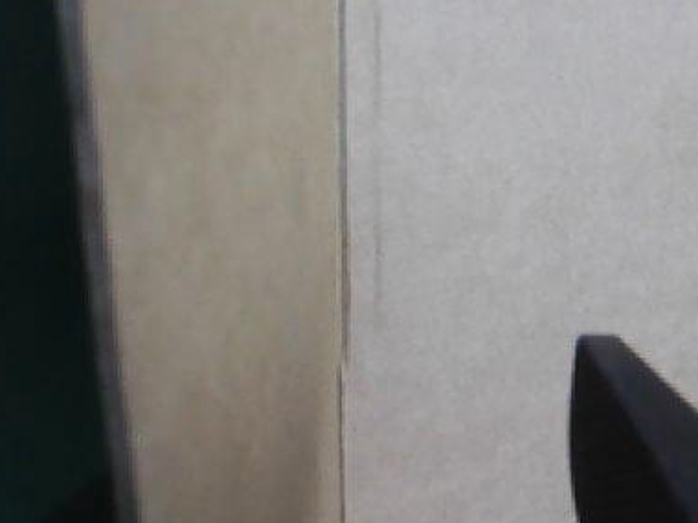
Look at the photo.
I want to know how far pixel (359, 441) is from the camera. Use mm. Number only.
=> 185
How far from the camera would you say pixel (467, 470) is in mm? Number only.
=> 198
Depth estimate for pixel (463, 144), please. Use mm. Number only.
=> 175
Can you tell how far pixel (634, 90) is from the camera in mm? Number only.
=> 187
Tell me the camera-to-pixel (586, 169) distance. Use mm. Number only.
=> 188
